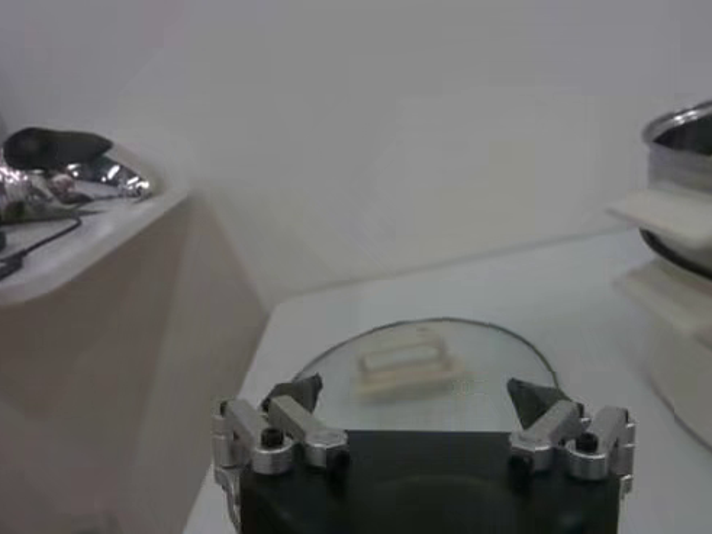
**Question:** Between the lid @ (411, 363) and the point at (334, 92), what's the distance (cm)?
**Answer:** 38.3 cm

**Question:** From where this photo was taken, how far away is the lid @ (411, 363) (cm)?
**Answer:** 45.4 cm

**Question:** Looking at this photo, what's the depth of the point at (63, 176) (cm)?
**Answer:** 62.0 cm

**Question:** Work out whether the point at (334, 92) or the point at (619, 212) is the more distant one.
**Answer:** The point at (334, 92)

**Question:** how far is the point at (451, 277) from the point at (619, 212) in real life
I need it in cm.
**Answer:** 39.5 cm

